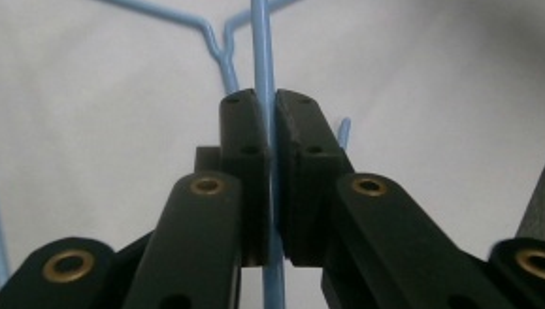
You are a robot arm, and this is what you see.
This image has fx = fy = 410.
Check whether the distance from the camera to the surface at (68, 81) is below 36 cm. Yes.
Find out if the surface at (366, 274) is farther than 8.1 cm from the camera No.
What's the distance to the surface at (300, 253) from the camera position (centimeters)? 9.0 cm.
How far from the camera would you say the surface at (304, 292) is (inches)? 6.7 in.
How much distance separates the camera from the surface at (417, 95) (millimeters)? 236 mm.
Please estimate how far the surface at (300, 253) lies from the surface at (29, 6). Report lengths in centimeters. 16.4 cm.
